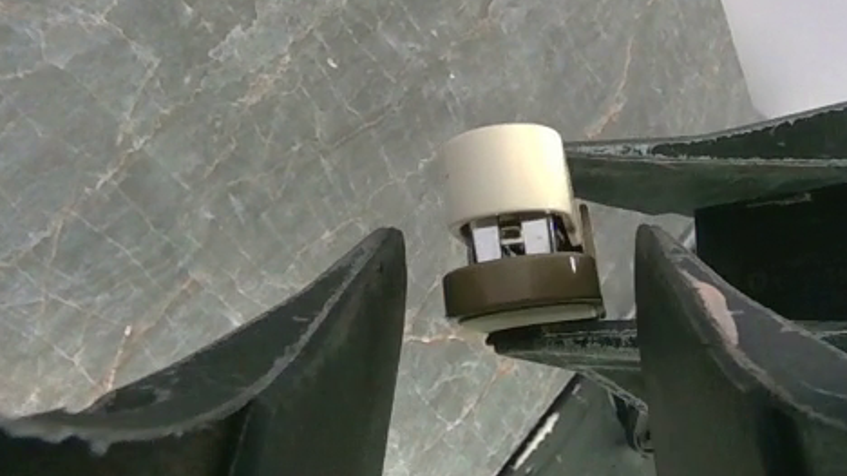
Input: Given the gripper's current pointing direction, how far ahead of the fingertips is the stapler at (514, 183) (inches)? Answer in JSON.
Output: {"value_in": 0.4}
